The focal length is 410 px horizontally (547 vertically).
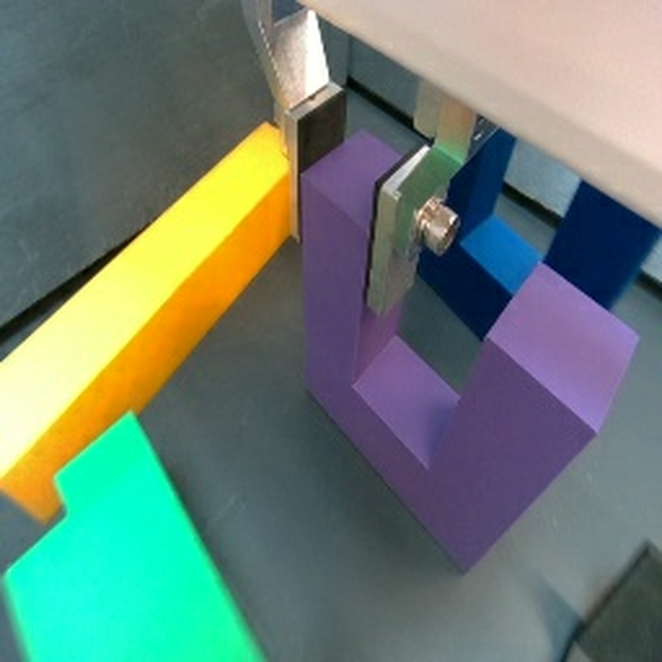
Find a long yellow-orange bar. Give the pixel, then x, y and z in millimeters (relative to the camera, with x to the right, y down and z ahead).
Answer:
(156, 285), at (-80, -17, 193)

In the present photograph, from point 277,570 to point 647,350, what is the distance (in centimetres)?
22.2

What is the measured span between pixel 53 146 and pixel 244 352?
0.460 ft

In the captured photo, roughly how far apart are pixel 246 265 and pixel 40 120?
12.8 centimetres

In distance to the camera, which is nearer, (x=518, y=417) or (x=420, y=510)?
(x=518, y=417)

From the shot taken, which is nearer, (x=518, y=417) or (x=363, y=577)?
(x=518, y=417)

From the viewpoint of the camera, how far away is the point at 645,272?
24.3 cm

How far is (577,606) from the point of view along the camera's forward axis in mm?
167

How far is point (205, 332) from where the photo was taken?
227mm

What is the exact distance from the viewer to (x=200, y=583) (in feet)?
0.250

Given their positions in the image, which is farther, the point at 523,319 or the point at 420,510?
the point at 420,510

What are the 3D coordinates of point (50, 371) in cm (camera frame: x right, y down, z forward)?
(-11.6, 1.2, 17.0)

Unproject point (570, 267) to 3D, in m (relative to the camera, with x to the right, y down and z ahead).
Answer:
(0.104, -0.021, 0.170)

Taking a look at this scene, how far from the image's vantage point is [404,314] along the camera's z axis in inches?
9.34

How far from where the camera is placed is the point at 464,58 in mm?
65

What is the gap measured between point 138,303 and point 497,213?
23.1cm

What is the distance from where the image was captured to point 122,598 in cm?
7.4

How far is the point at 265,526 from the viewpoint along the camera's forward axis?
7.08 inches
